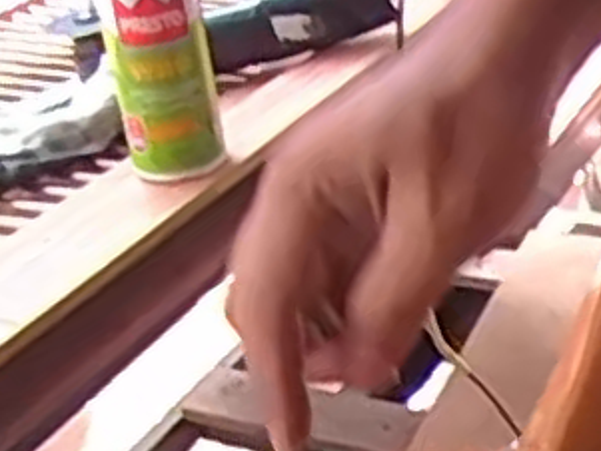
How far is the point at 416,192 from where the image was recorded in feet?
1.09

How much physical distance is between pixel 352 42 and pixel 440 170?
2.242ft

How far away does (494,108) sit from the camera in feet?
1.14

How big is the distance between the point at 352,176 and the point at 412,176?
0.80 inches

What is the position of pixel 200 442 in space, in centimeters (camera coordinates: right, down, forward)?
(-12.5, 27.4, 152.3)

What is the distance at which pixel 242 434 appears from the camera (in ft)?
5.13

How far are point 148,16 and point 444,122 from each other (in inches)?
18.71

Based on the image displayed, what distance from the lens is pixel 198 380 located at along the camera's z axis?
1564 mm

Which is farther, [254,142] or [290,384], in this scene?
[254,142]

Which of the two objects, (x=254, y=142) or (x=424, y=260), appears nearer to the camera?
(x=424, y=260)

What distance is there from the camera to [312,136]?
360 millimetres

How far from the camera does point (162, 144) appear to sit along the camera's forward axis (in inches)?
32.42

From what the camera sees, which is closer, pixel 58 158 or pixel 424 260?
pixel 424 260

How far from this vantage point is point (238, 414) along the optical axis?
156.3 cm

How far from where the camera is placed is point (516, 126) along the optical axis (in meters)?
0.35

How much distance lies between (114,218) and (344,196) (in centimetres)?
47.6

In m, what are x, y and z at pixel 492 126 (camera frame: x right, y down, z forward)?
(0.056, -0.029, 0.346)

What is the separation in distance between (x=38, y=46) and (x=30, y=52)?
11 mm

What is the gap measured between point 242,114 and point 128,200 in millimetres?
130

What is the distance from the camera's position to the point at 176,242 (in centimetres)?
80.6

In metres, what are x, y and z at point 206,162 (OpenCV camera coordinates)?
(-0.064, -0.043, 0.838)
